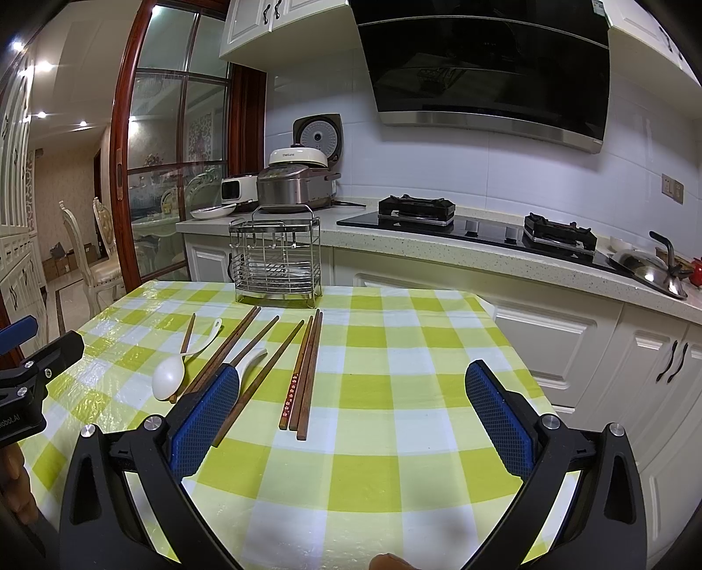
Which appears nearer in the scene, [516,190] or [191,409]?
[191,409]

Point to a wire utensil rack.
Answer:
(276, 263)

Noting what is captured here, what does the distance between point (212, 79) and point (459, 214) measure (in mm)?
1442

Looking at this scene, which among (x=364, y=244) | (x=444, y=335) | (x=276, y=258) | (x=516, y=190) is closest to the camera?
(x=444, y=335)

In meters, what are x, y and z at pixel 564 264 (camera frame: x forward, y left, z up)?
(0.431, -0.435, 0.052)

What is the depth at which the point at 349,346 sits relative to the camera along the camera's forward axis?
14.34 inches

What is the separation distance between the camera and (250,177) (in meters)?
1.037

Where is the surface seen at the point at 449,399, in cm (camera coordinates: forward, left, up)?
(26.6, -10.5, -12.0)

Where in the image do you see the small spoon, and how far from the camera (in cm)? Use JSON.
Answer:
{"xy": [249, 358], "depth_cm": 31.8}

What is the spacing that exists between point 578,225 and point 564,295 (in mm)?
638

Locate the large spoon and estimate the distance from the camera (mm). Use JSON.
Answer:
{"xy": [169, 379], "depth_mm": 247}

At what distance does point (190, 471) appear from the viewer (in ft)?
0.194

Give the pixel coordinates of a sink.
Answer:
(649, 272)

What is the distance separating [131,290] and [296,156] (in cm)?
91.6

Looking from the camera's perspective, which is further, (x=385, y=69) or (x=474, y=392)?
(x=385, y=69)

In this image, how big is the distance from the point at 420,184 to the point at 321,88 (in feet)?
2.305

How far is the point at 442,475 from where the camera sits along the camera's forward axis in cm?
18.0

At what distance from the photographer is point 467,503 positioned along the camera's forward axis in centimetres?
15.0

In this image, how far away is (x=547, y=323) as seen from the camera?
484mm

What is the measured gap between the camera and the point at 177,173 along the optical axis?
102.2 cm

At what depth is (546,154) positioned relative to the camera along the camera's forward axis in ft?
2.467
